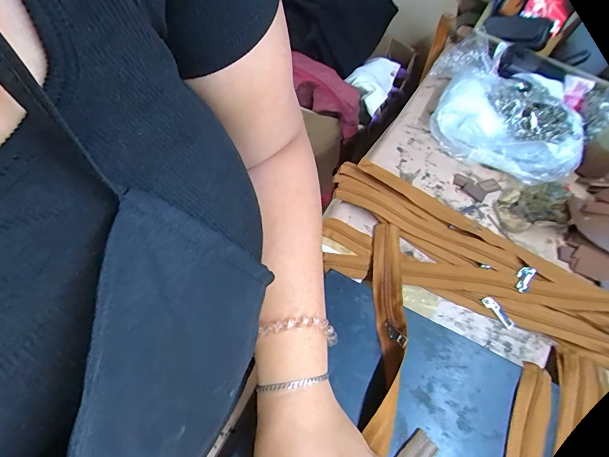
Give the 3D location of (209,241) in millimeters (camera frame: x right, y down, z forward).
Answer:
(-42, 6, 157)

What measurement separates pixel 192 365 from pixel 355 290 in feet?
0.742

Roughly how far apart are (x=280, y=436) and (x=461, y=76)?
1.924ft

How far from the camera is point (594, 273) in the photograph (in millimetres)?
431

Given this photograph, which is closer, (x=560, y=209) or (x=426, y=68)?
(x=560, y=209)

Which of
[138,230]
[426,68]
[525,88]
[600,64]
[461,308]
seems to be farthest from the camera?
[426,68]

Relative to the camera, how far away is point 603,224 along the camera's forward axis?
0.456 metres

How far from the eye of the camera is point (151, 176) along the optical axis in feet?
0.466

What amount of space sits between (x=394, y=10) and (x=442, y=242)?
0.691 metres

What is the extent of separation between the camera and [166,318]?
0.147m

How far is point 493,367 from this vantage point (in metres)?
0.339

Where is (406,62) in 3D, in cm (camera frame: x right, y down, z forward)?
(24.6, -40.0, 85.3)

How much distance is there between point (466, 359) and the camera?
0.339 m

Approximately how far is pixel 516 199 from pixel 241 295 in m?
0.435

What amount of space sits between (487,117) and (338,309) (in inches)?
13.99

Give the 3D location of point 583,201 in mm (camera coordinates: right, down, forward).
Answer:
(393, -38, 497)

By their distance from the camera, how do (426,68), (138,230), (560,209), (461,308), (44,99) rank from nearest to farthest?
1. (44,99)
2. (138,230)
3. (461,308)
4. (560,209)
5. (426,68)

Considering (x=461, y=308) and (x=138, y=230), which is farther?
(x=461, y=308)

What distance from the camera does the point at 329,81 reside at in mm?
690

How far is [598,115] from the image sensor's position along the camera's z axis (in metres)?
0.569

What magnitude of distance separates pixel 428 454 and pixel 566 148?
450 mm

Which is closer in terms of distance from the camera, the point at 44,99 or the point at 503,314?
the point at 44,99

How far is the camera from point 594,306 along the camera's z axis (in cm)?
39.3
